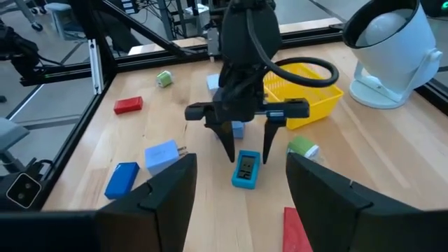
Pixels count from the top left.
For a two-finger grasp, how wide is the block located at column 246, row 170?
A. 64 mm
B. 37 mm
B
